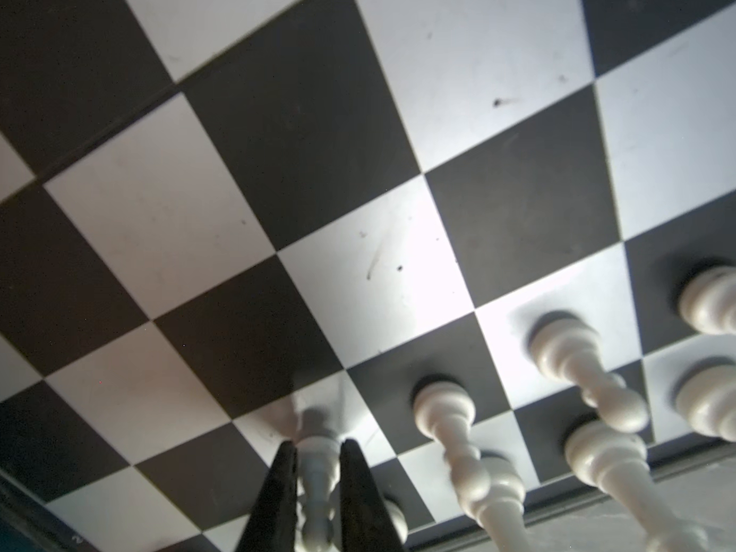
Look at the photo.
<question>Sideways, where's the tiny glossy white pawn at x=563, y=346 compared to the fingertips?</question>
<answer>right 6.0 centimetres</answer>
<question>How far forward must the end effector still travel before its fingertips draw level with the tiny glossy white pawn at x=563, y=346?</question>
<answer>0.6 centimetres</answer>
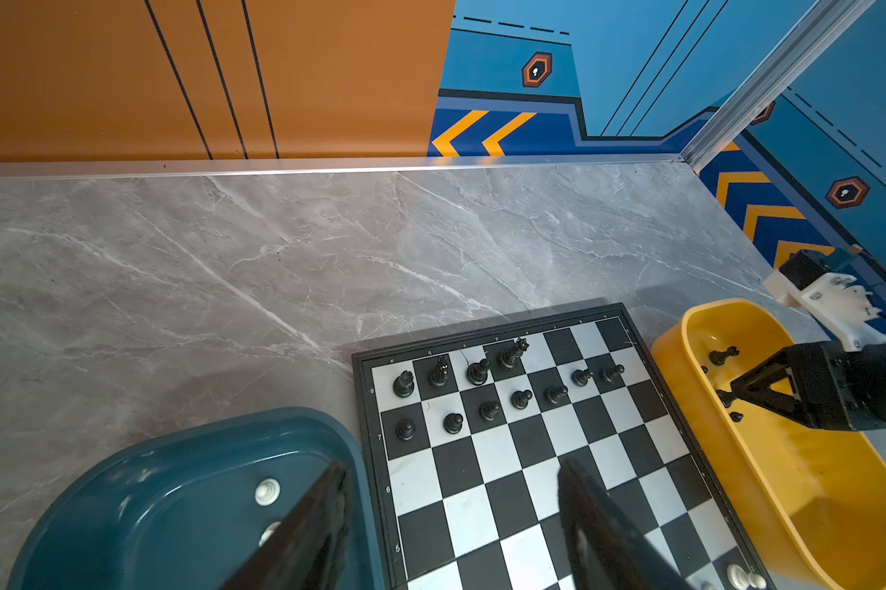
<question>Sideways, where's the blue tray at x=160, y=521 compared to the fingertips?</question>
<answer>left 19.6 centimetres</answer>
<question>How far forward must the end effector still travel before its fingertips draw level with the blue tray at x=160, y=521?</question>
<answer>7.4 centimetres</answer>
